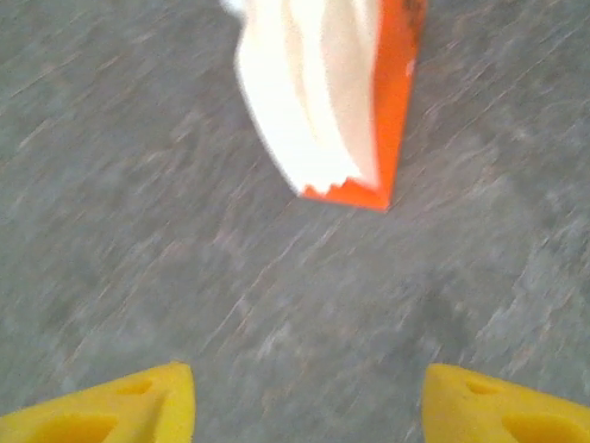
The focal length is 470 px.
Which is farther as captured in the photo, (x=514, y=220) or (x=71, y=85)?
(x=71, y=85)

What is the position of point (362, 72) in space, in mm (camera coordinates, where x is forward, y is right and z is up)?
(201, 29, 65)

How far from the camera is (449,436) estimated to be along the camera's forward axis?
0.078m

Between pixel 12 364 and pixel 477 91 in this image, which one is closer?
pixel 477 91

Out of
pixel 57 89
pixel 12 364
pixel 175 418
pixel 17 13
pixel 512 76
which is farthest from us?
pixel 17 13

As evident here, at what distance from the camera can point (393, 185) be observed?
0.905 feet

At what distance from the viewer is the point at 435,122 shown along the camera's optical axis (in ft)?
0.903

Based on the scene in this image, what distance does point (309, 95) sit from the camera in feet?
0.721

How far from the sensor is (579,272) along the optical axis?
9.60 inches

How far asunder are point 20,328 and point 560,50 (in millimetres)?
397

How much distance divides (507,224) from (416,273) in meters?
0.057

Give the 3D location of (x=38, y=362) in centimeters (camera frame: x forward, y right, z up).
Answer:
(32.6, -17.8, -9.8)

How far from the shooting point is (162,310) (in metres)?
0.306

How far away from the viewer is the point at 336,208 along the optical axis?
285 millimetres

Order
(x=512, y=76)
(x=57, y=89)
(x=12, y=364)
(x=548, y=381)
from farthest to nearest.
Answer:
1. (x=57, y=89)
2. (x=12, y=364)
3. (x=512, y=76)
4. (x=548, y=381)

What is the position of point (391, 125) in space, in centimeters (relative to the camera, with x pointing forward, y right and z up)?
(25.6, 5.4, 5.3)

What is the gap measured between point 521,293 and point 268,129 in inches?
6.39

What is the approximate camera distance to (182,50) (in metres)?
0.331

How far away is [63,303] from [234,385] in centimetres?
13.8

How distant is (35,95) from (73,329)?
18.2 cm

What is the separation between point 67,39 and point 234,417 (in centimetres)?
30.5

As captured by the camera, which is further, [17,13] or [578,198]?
[17,13]

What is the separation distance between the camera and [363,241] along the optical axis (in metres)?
0.277
